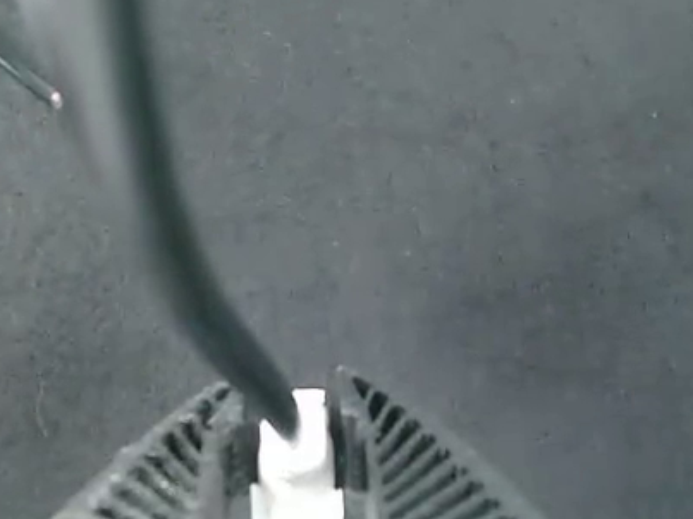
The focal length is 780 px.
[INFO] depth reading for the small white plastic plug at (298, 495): 12.1 centimetres
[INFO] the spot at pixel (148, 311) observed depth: 23.1 centimetres
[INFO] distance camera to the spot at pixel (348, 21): 25.9 centimetres
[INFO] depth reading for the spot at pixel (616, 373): 23.8 centimetres
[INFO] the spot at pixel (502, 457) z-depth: 22.9 centimetres
